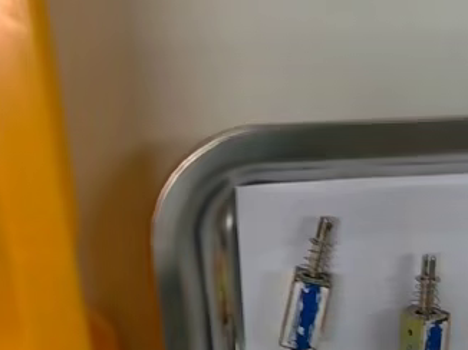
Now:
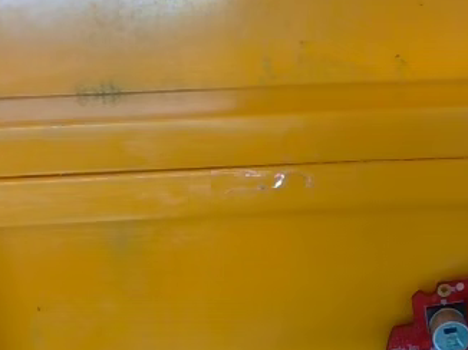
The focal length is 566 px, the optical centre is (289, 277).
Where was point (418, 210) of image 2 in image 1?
out of view
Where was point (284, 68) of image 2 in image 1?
out of view
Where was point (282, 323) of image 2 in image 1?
out of view
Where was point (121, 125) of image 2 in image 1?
out of view
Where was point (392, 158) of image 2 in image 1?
out of view
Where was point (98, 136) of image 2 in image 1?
out of view
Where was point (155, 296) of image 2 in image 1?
out of view
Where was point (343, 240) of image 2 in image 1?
out of view
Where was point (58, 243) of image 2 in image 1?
out of view
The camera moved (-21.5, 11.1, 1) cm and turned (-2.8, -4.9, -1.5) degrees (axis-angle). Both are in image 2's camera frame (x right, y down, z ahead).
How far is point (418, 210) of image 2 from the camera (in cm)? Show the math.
Match in image 1: out of view, so can't triangulate
Depth by eye ~ 24.5 cm
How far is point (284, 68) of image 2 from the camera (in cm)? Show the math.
Match in image 1: out of view, so can't triangulate
Depth by eye ~ 22.2 cm
